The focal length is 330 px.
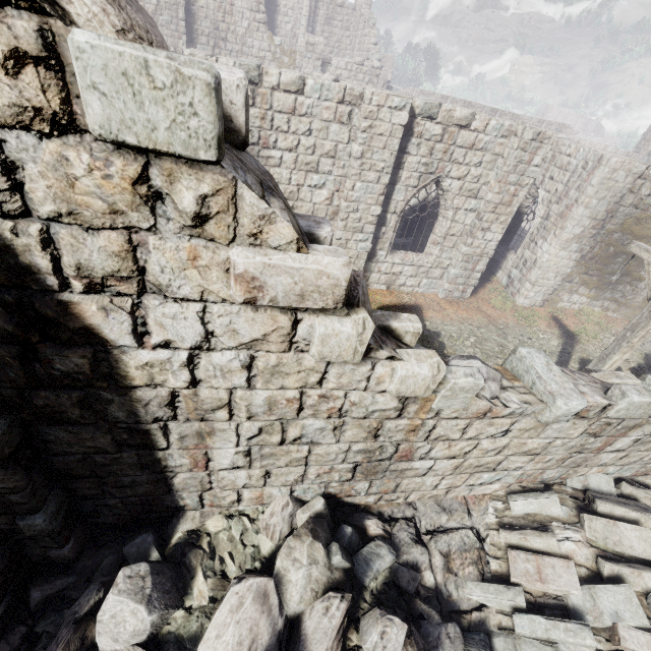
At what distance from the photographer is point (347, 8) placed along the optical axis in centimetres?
2942

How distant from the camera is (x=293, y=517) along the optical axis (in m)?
3.80

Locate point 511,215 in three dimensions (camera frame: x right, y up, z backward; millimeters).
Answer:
(6683, 3973, -11719)

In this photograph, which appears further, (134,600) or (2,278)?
(134,600)

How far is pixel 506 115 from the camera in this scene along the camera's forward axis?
1188 inches

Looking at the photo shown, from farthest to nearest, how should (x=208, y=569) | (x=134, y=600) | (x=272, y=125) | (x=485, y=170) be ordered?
1. (x=485, y=170)
2. (x=272, y=125)
3. (x=208, y=569)
4. (x=134, y=600)

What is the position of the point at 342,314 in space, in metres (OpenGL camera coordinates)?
(0.12, 0.08, -2.30)

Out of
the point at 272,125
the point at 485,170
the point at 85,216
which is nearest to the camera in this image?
the point at 85,216

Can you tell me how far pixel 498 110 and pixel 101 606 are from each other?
1547 inches

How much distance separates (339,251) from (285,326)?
0.64 meters

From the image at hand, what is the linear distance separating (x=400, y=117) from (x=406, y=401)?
363 inches

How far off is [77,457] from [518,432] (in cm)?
445

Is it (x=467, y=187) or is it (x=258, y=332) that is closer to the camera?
(x=258, y=332)

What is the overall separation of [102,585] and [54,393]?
200 centimetres

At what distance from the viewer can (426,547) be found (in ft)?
13.7

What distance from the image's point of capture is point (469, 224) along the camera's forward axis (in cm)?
1212

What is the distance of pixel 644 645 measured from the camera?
124 inches

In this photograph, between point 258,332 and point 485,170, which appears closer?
point 258,332

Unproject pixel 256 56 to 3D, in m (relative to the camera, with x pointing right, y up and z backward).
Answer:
(-4.96, 19.44, -23.52)

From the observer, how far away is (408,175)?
421 inches

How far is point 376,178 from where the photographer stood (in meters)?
10.3

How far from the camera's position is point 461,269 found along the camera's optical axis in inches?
508

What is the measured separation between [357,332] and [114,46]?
6.08 ft
